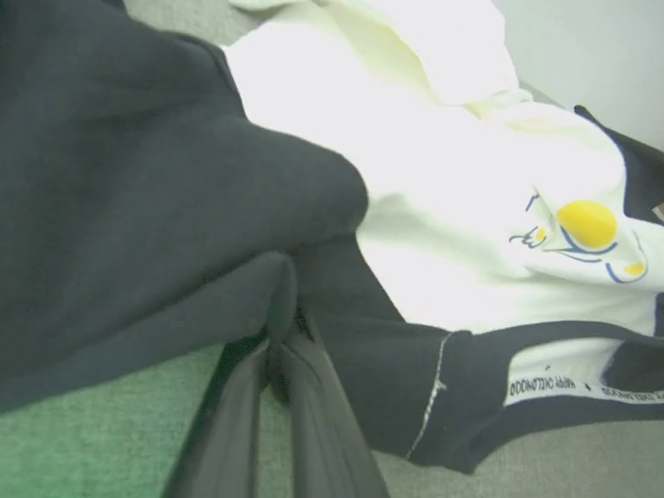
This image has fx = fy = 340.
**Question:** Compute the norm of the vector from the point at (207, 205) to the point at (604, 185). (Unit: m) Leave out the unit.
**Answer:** 0.191

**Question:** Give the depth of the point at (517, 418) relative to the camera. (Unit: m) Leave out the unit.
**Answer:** 0.146

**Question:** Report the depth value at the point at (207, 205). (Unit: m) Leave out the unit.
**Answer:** 0.099

